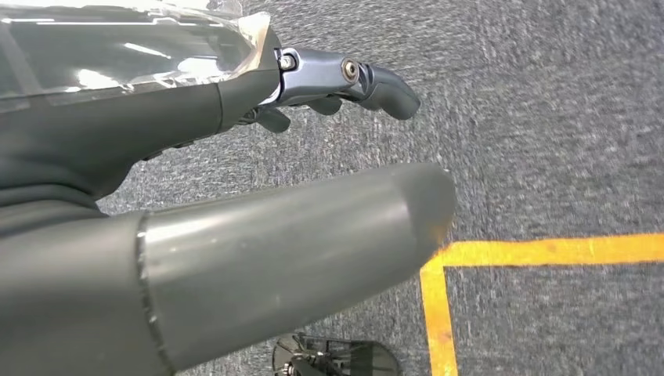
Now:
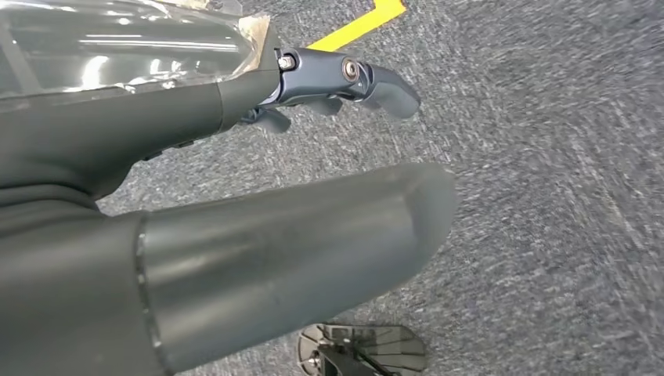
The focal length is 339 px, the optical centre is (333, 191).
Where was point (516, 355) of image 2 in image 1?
out of view
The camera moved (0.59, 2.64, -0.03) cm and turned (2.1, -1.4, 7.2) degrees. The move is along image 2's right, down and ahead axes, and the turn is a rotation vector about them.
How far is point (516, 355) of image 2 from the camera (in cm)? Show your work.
Same point in image 1: out of view, so can't triangulate
Depth: about 44.4 cm
